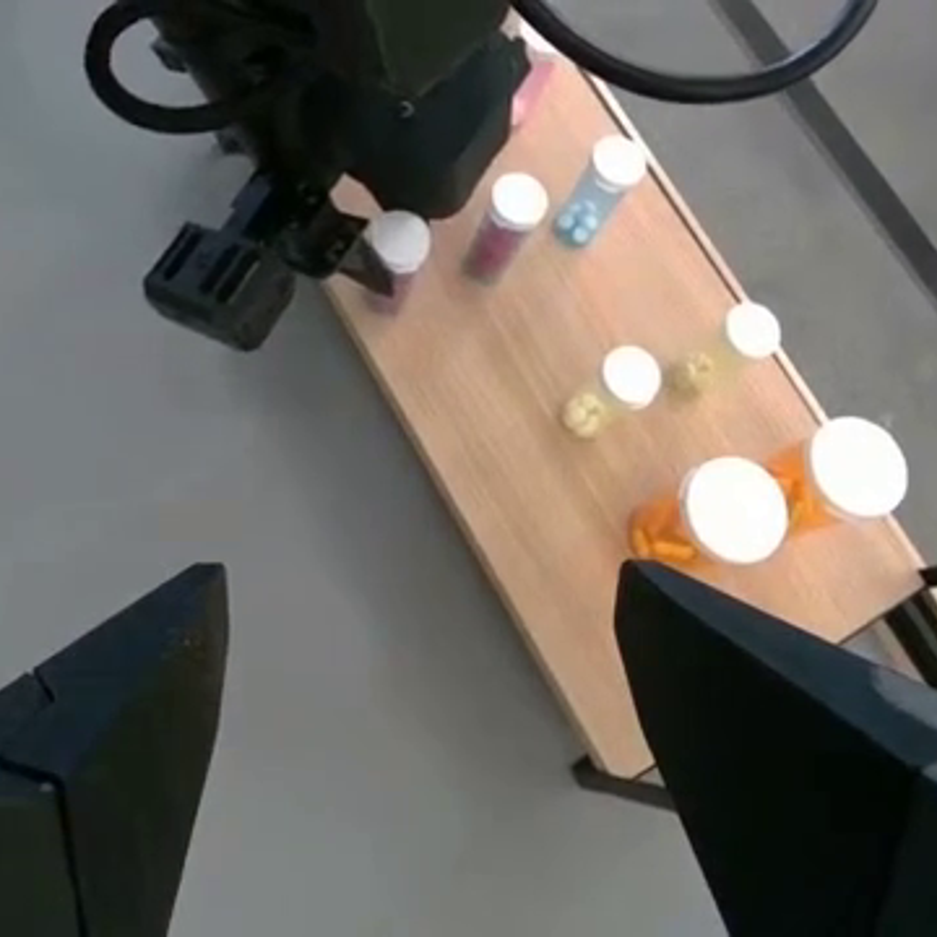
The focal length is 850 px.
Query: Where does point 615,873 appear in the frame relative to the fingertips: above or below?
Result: below
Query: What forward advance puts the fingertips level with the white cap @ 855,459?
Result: about 24.7 cm
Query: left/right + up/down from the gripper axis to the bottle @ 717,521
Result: 13.5 cm to the right; 8.7 cm down
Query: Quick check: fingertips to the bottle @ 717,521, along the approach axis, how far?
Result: about 22.2 cm
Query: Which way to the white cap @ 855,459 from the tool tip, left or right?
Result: right
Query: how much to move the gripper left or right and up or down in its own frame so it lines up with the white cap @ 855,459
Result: 20.3 cm to the right; 6.9 cm down
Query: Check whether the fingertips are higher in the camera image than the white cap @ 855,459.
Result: no
